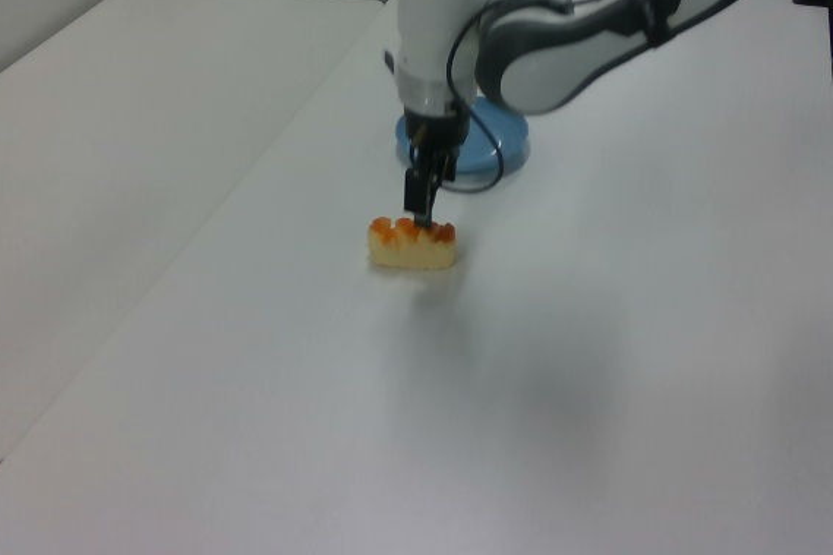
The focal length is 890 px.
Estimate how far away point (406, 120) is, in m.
0.992
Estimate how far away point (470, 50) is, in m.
0.911
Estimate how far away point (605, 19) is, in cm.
77.9
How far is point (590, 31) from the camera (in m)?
0.785
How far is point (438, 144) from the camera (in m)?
0.982
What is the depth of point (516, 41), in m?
0.798
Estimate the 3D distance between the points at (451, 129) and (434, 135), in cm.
2.0
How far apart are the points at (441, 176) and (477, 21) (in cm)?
20.2
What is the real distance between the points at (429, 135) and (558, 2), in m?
0.211
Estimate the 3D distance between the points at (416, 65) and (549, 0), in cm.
15.1
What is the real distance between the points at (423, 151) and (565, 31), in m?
0.252
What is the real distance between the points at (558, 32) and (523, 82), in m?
0.053
